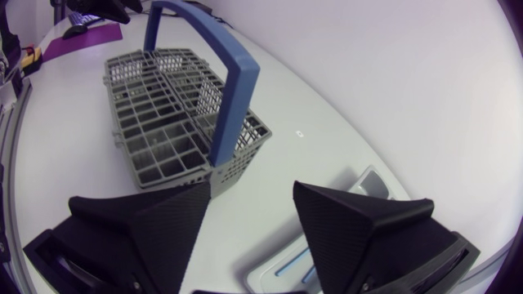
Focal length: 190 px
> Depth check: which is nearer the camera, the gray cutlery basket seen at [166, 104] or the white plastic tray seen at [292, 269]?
The gray cutlery basket.
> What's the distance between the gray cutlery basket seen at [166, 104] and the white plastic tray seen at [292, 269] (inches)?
10.6 inches.
